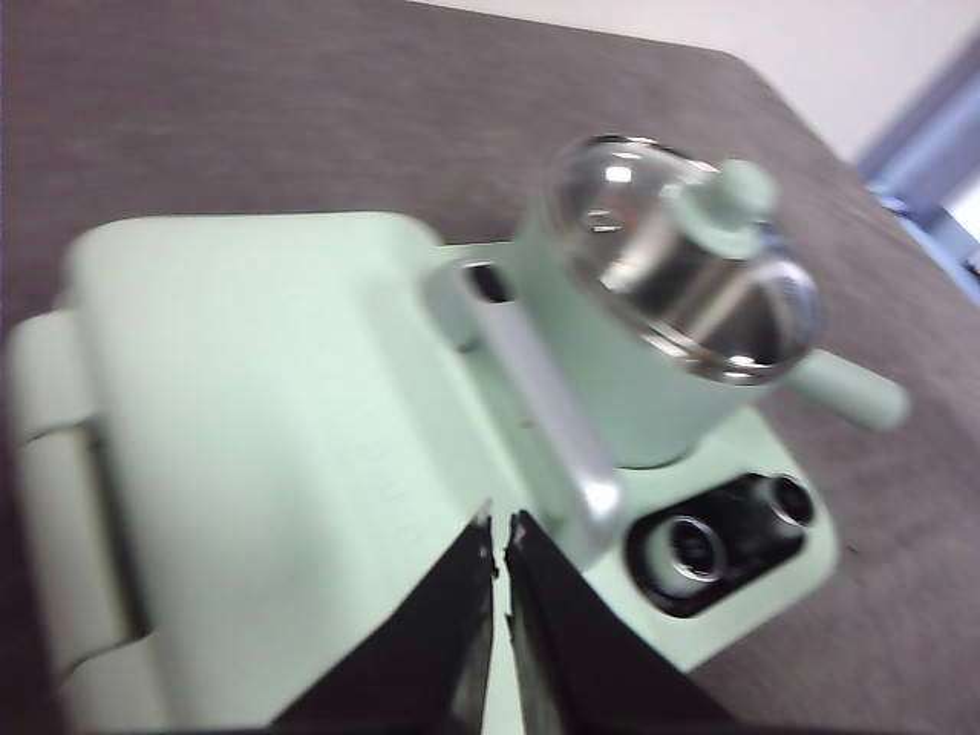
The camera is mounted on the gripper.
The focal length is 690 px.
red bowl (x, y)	no red bowl visible
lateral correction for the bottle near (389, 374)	no bottle in view
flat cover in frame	yes
